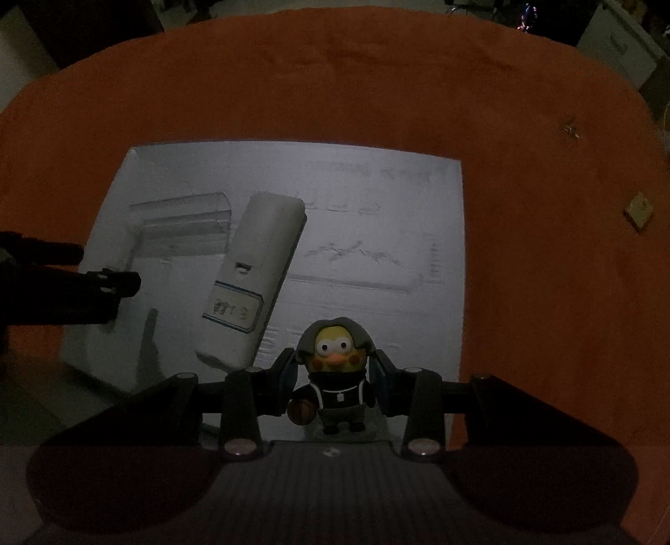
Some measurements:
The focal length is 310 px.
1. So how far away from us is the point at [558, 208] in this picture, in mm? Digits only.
267
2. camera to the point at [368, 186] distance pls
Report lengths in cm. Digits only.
25.1
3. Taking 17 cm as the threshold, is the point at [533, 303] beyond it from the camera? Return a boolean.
True
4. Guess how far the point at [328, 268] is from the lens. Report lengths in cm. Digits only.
23.3
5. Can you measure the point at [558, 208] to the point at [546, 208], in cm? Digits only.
1.9
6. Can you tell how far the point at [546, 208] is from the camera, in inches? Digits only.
10.6
